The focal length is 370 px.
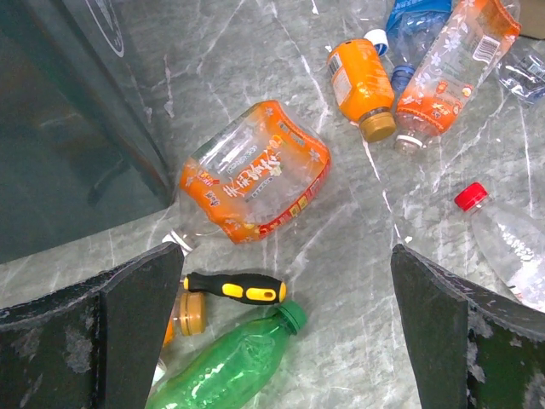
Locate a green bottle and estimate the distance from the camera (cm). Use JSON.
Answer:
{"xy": [230, 366], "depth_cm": 32.0}

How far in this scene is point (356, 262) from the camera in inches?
15.43

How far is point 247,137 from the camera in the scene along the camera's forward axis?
1.308 feet

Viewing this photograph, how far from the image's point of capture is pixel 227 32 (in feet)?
1.72

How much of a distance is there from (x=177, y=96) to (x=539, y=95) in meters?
0.46

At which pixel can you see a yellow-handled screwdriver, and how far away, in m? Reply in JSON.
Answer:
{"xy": [233, 288], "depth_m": 0.367}

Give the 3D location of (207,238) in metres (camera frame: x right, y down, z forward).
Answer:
(-0.071, 0.037, 0.415)

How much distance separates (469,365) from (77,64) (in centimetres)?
24.6

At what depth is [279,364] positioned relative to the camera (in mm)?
362

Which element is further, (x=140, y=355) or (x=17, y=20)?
(x=17, y=20)

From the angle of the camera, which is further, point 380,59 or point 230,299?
point 380,59

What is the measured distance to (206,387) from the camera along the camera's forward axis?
31.2cm

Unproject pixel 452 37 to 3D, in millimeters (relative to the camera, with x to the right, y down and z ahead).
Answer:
(206, -192, 404)

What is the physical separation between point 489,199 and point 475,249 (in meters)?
0.06

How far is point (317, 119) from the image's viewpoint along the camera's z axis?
46.1cm

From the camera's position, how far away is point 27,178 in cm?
29.0

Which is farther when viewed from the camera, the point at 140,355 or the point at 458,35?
the point at 458,35

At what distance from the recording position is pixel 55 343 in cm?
7.7

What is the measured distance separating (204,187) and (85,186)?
0.353ft

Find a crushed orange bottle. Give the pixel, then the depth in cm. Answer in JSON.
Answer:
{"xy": [256, 175], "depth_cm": 38.6}
